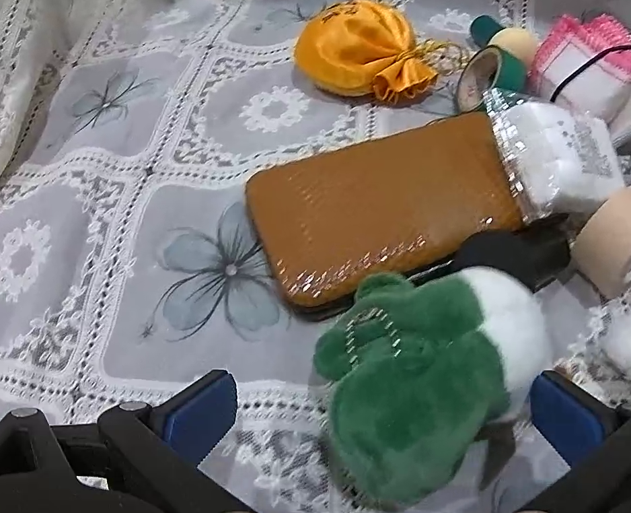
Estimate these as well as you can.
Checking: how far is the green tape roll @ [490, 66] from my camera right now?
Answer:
27.3 cm.
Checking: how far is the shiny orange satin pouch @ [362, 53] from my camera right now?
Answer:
28.7 cm.
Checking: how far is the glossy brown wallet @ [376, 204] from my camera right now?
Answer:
22.3 cm.
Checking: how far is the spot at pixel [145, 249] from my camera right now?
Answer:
23.7 cm.
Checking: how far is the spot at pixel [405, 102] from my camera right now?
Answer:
30.4 cm.
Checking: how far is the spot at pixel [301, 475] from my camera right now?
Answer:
16.6 cm.
